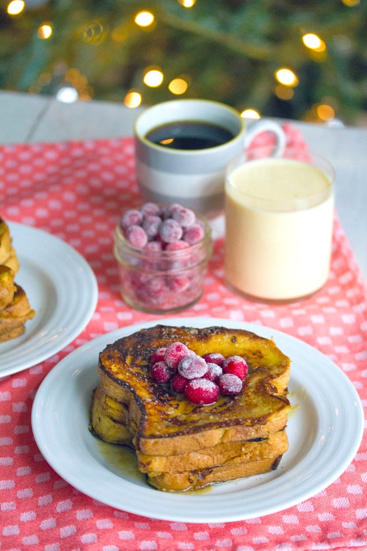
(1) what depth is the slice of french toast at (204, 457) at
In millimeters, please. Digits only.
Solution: 567
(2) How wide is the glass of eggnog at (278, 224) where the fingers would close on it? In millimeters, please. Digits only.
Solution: 79
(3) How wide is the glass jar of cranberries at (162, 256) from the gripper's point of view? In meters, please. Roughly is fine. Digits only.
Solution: 0.07
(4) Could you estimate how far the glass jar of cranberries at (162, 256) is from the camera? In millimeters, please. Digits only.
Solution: 708
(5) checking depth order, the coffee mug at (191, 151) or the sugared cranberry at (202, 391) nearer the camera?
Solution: sugared cranberry
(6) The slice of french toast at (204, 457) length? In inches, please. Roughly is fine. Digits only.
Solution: 4
